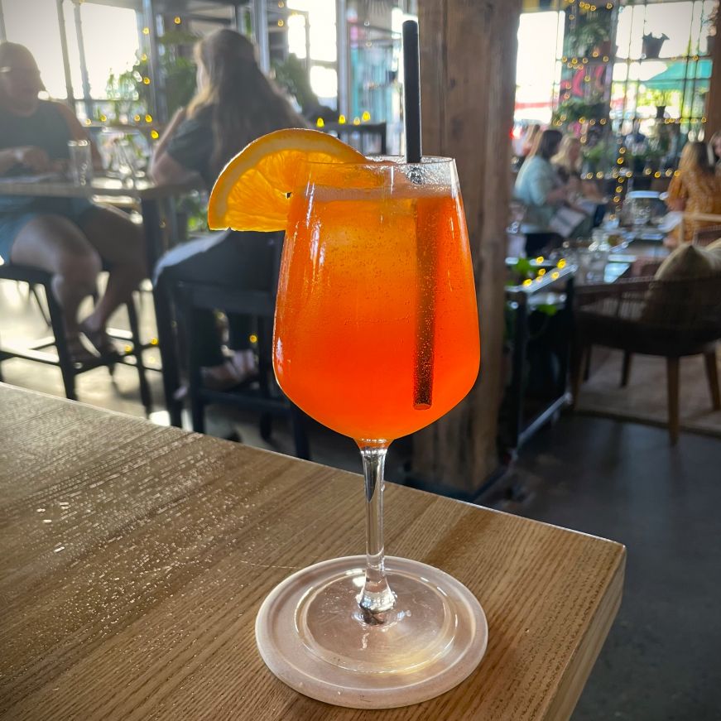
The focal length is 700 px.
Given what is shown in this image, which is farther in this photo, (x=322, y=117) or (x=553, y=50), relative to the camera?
(x=553, y=50)

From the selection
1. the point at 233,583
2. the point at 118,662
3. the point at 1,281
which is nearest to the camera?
the point at 118,662

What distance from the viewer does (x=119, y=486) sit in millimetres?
758

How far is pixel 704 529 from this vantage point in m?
2.34

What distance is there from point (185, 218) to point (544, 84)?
6979 mm

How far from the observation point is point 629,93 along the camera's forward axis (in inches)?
351

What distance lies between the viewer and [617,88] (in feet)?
29.5

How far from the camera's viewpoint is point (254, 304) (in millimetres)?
2355

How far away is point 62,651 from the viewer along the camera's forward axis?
0.53 metres

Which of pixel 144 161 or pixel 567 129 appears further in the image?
pixel 567 129

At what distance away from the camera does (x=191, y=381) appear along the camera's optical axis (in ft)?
8.52

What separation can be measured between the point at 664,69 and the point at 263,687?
990 centimetres

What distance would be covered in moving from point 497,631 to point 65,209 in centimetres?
322

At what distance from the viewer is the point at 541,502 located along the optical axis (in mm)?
2514

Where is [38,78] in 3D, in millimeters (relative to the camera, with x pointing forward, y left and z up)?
(3318, 1521, 1333)

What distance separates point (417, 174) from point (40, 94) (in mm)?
3633

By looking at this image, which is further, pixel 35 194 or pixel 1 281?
pixel 1 281

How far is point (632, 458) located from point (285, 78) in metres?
3.35

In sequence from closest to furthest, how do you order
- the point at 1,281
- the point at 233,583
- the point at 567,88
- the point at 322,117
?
the point at 233,583 < the point at 322,117 < the point at 1,281 < the point at 567,88

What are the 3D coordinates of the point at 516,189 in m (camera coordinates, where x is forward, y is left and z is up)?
(4.81, -1.07, 1.17)

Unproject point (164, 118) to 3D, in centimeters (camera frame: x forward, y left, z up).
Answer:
(552, 154, 190)

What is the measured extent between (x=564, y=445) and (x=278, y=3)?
7488mm

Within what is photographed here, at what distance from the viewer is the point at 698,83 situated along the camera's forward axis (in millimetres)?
8406
